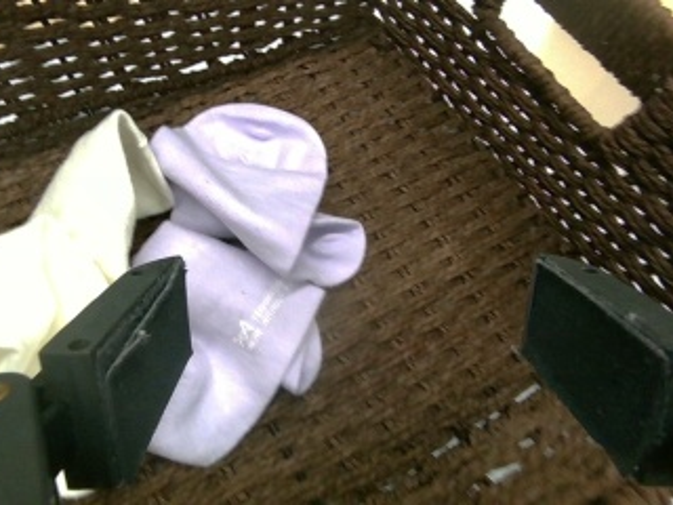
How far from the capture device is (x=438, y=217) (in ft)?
0.851

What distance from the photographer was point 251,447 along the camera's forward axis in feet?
0.641

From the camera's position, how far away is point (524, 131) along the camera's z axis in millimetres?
250

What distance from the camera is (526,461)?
15.9 cm

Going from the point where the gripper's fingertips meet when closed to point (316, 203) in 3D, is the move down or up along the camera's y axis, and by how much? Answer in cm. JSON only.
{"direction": "up", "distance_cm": 3.0}

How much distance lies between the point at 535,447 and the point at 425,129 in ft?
0.614

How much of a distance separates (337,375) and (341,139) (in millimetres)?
136

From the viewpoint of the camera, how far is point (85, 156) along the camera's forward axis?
179 millimetres

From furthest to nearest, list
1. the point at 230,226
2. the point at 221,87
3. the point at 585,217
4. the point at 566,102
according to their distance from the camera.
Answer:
the point at 221,87
the point at 585,217
the point at 566,102
the point at 230,226

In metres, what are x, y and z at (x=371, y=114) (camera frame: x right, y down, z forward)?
(0.021, -0.084, 0.280)

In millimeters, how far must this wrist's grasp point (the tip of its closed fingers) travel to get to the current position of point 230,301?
101

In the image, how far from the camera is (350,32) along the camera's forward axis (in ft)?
0.997

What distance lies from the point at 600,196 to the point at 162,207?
216mm

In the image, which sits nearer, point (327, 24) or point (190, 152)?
point (190, 152)

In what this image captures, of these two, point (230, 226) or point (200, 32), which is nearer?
point (230, 226)

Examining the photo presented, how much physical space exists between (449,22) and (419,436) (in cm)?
21.9

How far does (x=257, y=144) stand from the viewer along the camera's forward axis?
0.252 m

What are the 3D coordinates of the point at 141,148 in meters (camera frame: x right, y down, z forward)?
(-0.083, -0.045, 0.190)

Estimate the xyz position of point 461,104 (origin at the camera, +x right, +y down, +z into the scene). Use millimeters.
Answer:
(76, -90, 280)

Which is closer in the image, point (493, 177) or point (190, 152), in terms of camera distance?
point (190, 152)

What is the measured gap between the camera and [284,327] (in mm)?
200

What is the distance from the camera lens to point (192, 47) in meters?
0.254

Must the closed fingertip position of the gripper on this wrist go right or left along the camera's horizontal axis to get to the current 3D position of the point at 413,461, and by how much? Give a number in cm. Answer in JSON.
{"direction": "right", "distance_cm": 2.9}

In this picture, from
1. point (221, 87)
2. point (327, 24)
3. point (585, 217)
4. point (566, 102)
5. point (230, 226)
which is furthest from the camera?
point (327, 24)

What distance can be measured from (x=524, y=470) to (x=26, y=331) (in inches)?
6.94

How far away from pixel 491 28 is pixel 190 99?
0.550 ft

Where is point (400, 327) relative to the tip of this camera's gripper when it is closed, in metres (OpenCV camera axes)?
(0.027, 0.031, 0.116)
